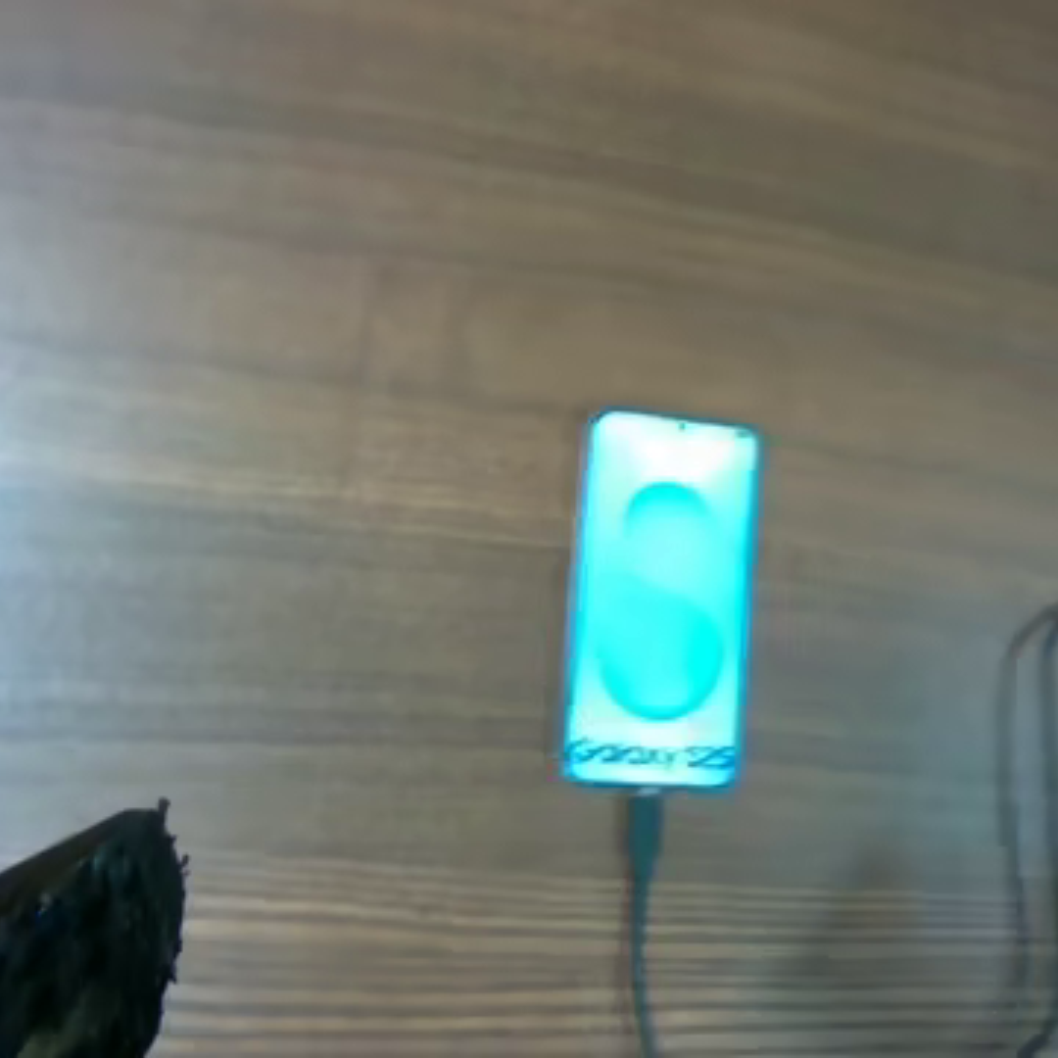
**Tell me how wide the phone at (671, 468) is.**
Somewhere near 2.8 inches.

